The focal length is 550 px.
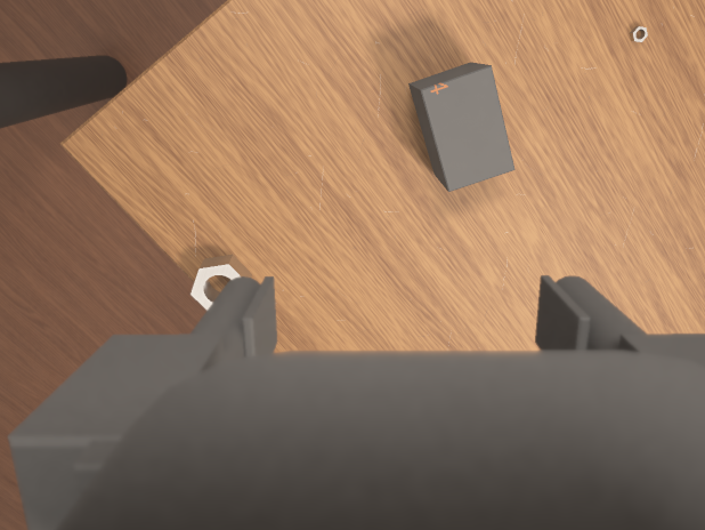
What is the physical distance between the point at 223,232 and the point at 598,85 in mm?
297

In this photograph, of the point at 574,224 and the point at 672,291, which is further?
the point at 672,291

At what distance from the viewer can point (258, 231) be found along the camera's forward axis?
0.419 m

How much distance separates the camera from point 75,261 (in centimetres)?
137.9

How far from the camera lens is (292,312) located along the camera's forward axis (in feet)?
1.466

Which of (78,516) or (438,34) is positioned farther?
(438,34)

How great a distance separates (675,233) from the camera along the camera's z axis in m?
0.438

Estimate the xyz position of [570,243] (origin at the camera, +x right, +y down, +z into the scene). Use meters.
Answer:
(0.175, -0.017, 0.437)

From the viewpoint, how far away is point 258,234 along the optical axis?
420 millimetres

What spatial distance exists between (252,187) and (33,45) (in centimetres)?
107.9

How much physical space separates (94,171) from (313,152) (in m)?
0.158

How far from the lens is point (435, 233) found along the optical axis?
427 millimetres

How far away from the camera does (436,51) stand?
376mm

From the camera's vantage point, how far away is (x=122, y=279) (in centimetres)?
140.4

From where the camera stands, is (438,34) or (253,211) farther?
(253,211)

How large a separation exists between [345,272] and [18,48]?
1142mm

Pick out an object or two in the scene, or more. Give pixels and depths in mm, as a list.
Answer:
- nut [216,267]: 407 mm
- box [462,125]: 344 mm

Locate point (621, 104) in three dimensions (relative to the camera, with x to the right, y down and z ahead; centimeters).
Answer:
(19.7, -11.8, 39.6)
